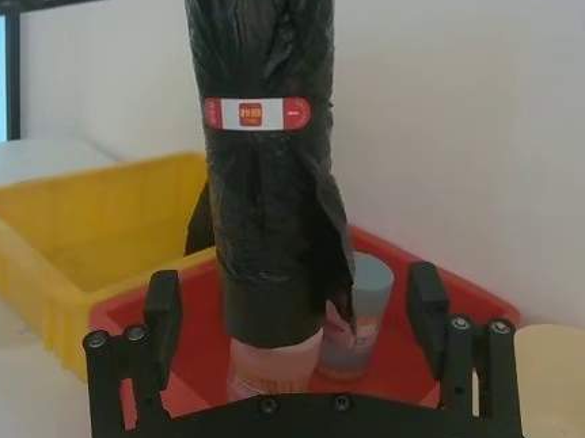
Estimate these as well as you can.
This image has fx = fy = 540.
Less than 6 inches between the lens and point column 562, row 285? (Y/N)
N
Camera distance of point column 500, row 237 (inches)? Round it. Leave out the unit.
15
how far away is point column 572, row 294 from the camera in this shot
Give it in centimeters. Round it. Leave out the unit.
37
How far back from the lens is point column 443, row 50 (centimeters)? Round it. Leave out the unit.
37
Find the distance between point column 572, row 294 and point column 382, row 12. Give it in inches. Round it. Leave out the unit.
9
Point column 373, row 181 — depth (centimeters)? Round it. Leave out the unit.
45
